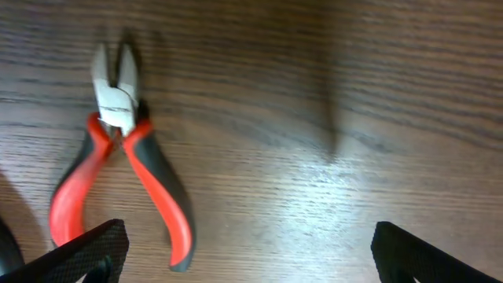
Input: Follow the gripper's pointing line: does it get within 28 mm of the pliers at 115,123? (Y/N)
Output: N.
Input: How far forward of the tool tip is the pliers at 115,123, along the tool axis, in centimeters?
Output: Roughly 1.8 cm.
